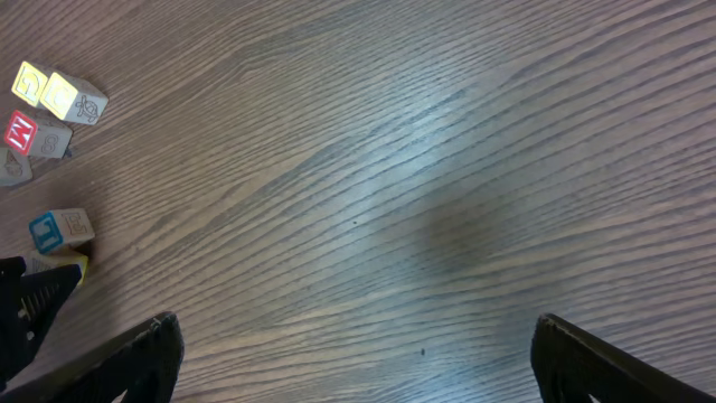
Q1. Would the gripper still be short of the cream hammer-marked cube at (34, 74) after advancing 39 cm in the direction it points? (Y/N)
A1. N.

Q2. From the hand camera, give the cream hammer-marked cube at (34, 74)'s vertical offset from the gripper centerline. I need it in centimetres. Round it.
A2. 4 cm up.

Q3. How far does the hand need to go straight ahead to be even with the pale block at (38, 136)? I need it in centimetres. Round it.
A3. About 23 cm.

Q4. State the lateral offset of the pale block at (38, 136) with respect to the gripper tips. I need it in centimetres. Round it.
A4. 27 cm to the left.

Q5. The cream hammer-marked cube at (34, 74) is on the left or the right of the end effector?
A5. Left.

